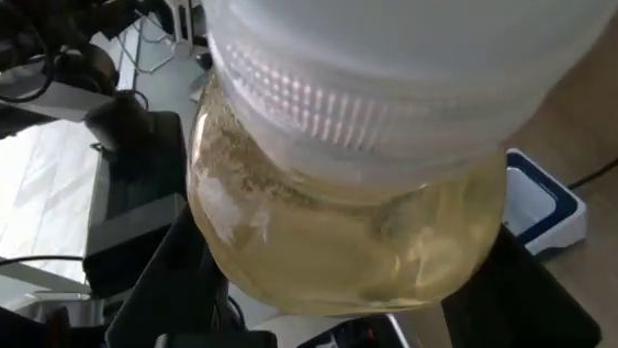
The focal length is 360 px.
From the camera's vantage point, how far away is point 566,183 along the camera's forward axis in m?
0.364

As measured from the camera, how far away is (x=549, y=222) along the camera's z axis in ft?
1.135

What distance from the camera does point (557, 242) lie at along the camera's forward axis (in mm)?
335

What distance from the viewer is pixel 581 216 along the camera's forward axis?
0.333m

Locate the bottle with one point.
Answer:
(359,212)
